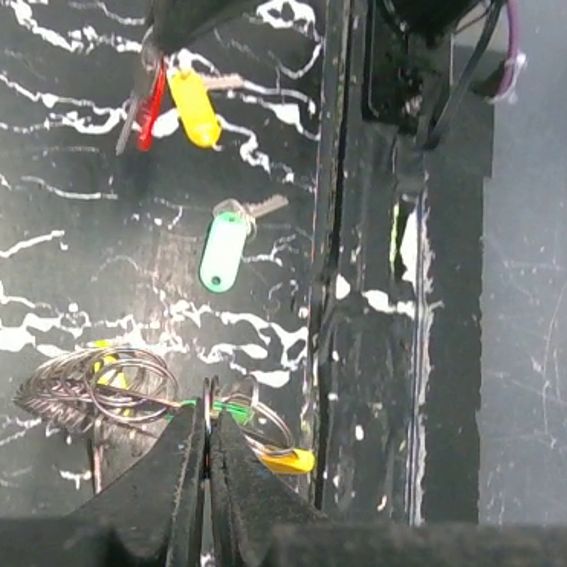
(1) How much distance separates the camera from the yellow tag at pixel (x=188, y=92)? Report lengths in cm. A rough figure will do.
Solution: ~37 centimeters.
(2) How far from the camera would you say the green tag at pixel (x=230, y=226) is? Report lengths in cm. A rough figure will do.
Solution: ~36 centimeters.
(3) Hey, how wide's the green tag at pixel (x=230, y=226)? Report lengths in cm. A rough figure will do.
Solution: ~2 centimeters.
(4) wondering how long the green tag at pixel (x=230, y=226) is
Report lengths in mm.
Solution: ~52 millimeters.
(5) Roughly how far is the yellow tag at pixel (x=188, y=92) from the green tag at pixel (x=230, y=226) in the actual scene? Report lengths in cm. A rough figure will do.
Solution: ~9 centimeters.
